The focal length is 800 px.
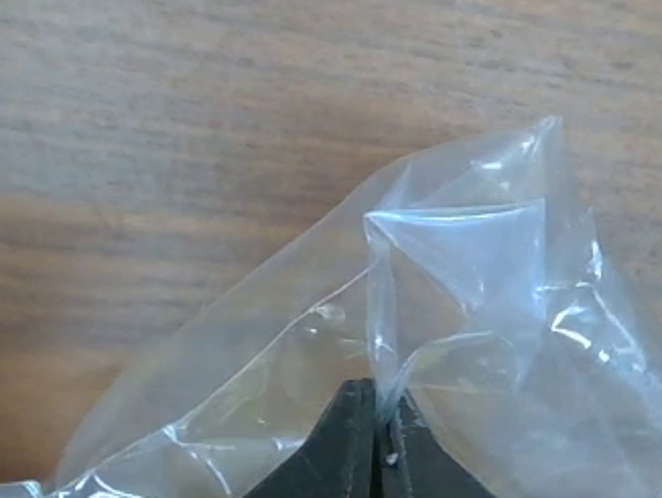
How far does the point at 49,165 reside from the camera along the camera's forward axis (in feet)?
0.683

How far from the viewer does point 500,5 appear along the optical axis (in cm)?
19.6

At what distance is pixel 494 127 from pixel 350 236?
0.149 feet

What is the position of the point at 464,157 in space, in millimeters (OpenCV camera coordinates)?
(34, -23, 202)

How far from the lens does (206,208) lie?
20.8 cm

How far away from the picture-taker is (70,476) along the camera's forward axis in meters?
0.220

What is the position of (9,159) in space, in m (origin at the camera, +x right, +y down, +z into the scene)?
(-0.081, -0.022, 0.208)

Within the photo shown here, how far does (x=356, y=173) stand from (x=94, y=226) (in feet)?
0.225

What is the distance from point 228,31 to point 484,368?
107 mm

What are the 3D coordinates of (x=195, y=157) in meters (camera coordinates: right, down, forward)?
(-0.034, -0.023, 0.206)

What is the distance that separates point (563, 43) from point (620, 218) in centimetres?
4.6

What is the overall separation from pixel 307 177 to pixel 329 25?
1.47 inches

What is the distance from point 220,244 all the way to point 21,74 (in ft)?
0.210

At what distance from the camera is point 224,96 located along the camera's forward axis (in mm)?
203

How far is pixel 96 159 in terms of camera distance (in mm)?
207

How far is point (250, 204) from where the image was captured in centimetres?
20.7

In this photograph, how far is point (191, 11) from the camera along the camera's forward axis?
7.90 inches

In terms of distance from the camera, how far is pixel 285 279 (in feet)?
0.685
